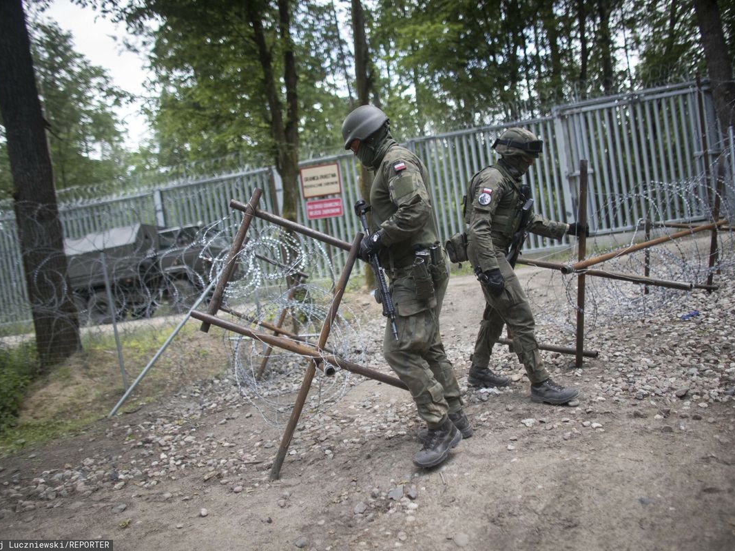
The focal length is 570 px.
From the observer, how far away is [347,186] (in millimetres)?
11223

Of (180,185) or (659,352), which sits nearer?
(659,352)

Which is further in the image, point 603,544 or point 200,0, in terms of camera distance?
point 200,0

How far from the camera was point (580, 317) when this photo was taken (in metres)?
4.32

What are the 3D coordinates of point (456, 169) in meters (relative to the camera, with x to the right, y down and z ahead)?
(1.71, -2.04, 10.93)

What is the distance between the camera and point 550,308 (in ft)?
22.1

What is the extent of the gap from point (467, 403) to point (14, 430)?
4266mm

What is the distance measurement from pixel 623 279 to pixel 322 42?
396 inches

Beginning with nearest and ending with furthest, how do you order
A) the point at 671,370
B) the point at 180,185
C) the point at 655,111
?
the point at 671,370 < the point at 655,111 < the point at 180,185

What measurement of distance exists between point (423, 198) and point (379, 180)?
0.34 m

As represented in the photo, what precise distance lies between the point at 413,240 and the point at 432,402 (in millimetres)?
974

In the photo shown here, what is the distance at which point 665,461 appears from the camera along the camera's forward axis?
113 inches

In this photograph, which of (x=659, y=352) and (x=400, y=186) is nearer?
(x=400, y=186)

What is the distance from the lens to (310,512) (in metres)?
3.11

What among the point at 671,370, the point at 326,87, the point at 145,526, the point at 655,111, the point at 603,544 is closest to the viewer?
the point at 603,544

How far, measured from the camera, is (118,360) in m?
6.20

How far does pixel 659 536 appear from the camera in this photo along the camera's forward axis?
7.73 ft

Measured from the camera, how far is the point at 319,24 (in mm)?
11557

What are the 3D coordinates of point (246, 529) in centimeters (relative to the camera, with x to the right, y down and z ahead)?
(-64, 135, 303)

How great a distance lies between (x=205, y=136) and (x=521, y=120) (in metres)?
8.87

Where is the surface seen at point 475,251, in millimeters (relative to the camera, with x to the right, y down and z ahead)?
(728, -160, 3815)

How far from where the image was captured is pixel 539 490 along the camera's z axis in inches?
111

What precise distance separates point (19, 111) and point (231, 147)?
23.8 ft
